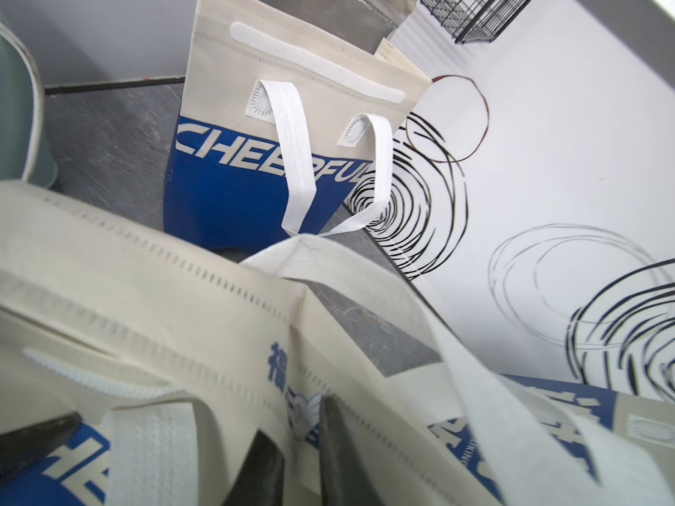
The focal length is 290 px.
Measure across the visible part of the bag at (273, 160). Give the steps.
Real size ≈ 23.4 cm
Opposite edges: (243, 251), (318, 28)
Apparent size = √((318 - 243)² + (251 - 28)²) = 235 px
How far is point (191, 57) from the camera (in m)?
0.179
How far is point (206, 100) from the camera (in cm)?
20.4
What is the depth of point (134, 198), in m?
0.367
